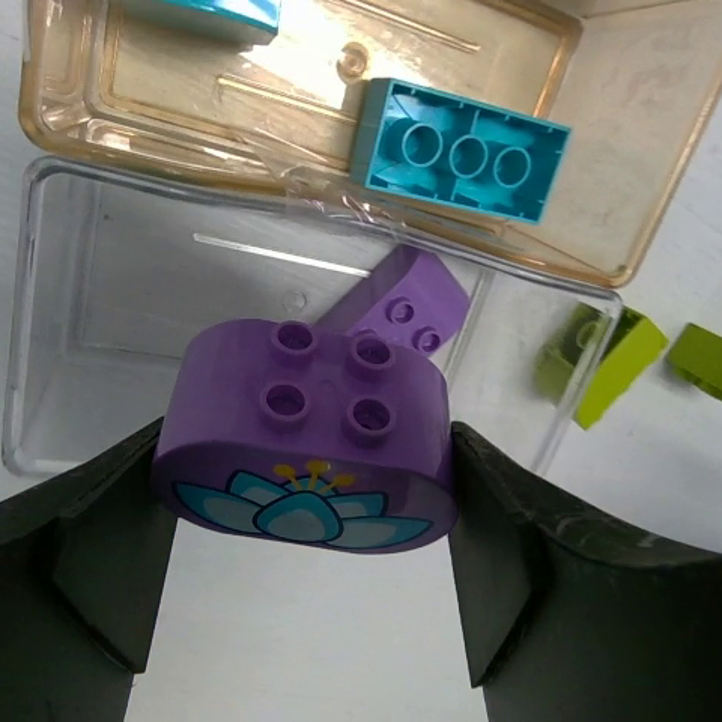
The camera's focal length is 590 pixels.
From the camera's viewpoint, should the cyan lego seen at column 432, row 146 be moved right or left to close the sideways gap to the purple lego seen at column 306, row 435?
left

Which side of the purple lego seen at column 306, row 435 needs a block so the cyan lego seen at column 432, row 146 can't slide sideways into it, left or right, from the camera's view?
right

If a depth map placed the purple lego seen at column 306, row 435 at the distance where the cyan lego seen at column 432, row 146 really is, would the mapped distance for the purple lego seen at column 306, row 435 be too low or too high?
too high

